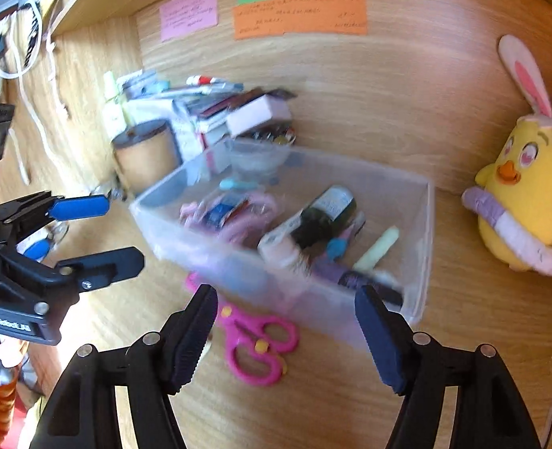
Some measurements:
[request] I'd like to know the distance between the brown lidded cup at (146, 154) and the dark bottle at (325, 210). (in cm) A rough figure will do. Leave out the unit.
[reply] 25
[request] Say which is nearer to the lens: the dark bottle at (325, 210) or pixel (279, 370).
[reply] pixel (279, 370)
[request] Tell me the distance from the viewpoint to the brown lidded cup at (146, 154). (in cm) A rough figure will do. Leave out the unit.
[reply] 30
[request] Judging from the image, how far is pixel (404, 372) from pixel (317, 367)? (in cm) A rough figure will do. Leave out the unit.
[reply] 13
